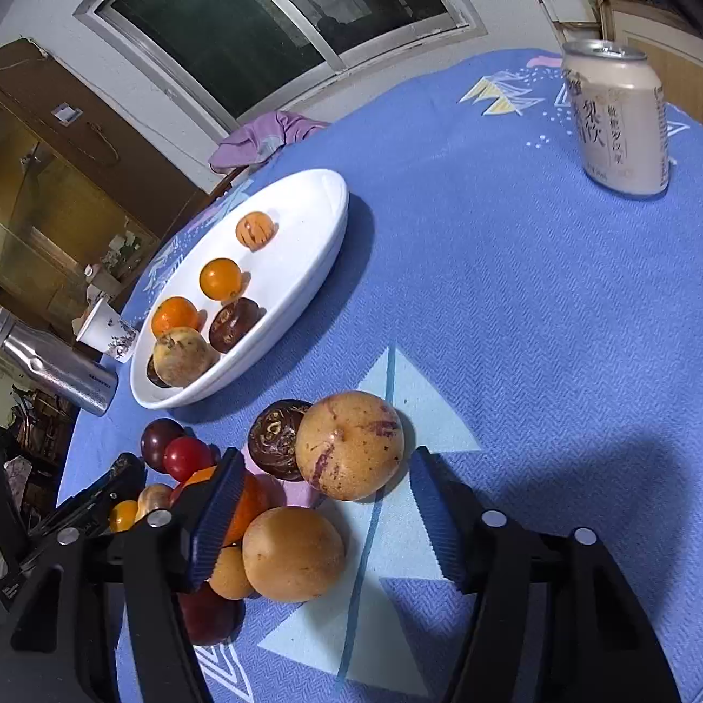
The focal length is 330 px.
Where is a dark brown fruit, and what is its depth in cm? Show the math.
Pixel: (271, 435)
Opposite edges: (272, 475), (282, 400)
Span in the image = √((282 - 272)² + (475 - 400)²) = 76 px
Actual span ≈ 3.7 cm
Depth = focal length · actual span / span in the image = 330 · 3.7 / 76 = 16.1 cm
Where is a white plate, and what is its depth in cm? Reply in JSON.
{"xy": [306, 203], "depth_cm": 27.9}
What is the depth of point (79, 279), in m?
1.469
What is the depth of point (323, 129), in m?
0.429
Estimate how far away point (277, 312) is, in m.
0.173
